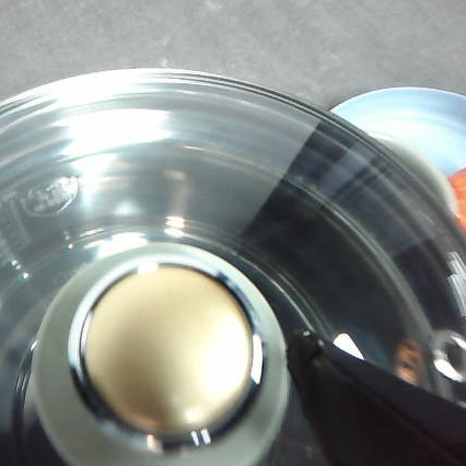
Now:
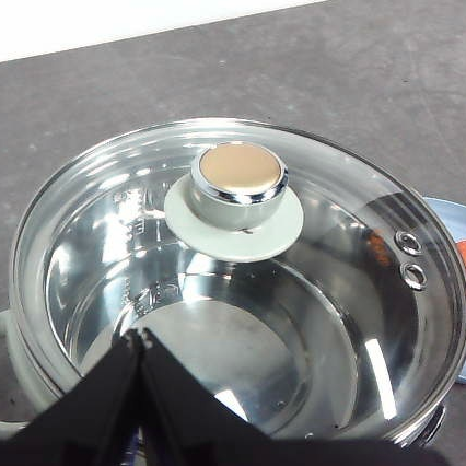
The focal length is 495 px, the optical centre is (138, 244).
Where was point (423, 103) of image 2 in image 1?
out of view
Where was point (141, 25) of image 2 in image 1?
out of view
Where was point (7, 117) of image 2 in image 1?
out of view
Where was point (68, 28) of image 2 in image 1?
out of view
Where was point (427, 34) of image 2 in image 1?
out of view
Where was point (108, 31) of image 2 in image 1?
out of view
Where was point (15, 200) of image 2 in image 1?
out of view
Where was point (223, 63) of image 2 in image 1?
out of view
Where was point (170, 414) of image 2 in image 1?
on the gripper
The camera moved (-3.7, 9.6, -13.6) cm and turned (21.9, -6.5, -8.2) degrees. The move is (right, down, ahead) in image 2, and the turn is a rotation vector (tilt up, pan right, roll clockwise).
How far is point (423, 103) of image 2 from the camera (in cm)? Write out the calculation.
In image 1: out of view, so can't triangulate
Estimated depth ≈ 62.3 cm
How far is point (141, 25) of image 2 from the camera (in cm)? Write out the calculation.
In image 1: out of view, so can't triangulate
Estimated depth ≈ 77.2 cm
